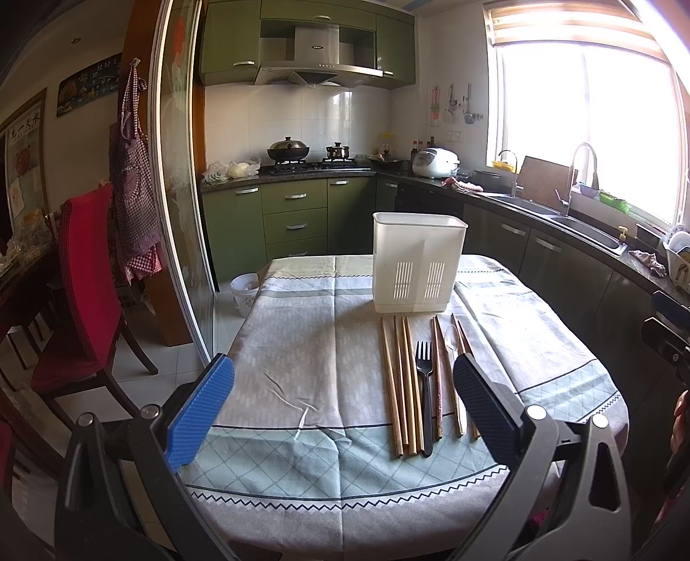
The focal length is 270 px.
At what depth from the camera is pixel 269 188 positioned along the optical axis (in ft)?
5.320

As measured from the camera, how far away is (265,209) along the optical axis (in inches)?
66.16

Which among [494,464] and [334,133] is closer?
[494,464]

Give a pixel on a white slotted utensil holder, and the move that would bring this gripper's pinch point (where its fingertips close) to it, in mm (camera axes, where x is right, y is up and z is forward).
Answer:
(417, 263), offset (114, 64, 263)

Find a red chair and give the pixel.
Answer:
(82, 285)

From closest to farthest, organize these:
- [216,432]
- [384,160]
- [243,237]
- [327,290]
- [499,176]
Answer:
[216,432]
[327,290]
[499,176]
[243,237]
[384,160]

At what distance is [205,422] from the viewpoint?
80 mm

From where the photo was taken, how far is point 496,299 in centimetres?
47.3

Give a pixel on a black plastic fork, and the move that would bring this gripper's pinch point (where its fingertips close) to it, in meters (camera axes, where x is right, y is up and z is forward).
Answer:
[425,388], offset (0.101, -0.095, 0.166)

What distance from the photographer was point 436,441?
0.765ft

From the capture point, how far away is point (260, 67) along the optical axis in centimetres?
127.7

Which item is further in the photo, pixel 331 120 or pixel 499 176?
pixel 331 120

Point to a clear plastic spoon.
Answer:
[453,341]

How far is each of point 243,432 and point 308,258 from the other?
1.483 feet

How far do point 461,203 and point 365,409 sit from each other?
1202mm

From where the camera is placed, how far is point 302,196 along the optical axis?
1739mm

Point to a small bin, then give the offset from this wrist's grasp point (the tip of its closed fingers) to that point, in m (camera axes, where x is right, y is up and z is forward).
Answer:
[246, 293], offset (-0.571, -0.028, 1.371)

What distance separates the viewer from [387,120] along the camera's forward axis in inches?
87.14

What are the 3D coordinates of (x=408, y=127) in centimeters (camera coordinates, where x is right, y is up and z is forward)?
(58.3, 138.9, 203.5)

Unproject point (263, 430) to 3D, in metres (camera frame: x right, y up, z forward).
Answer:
(-0.085, -0.158, 0.244)

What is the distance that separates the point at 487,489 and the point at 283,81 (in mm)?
2473

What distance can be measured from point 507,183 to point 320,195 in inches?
50.16
